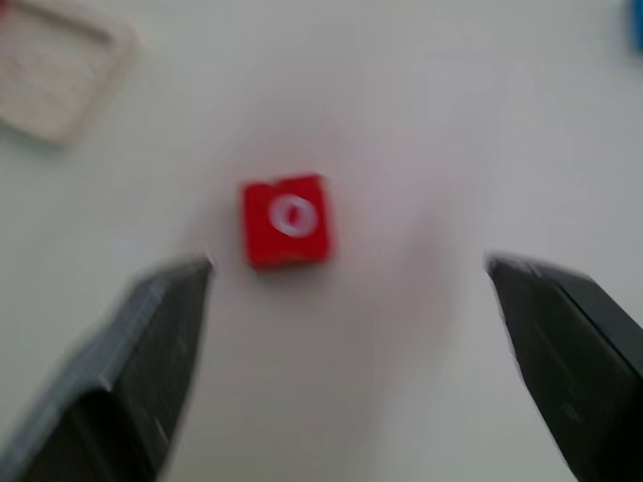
<question>red block visible?</question>
<answer>Yes</answer>
